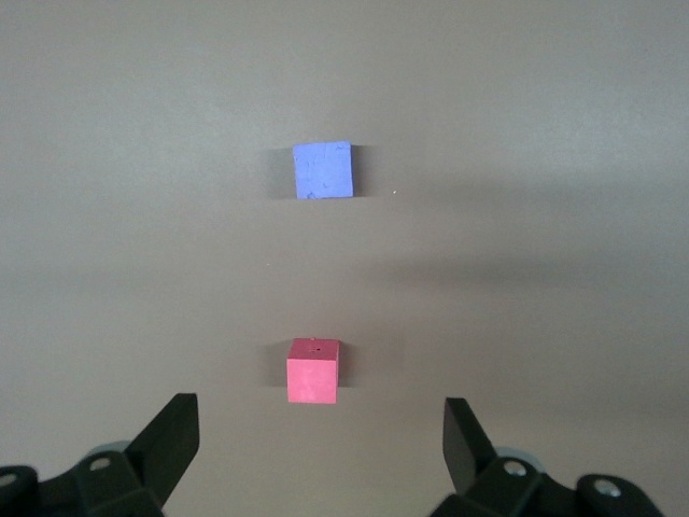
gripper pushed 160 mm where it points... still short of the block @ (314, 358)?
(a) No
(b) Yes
b
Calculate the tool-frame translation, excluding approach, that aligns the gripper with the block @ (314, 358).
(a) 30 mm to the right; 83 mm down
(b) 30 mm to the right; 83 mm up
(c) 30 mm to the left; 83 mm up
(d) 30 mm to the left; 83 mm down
d
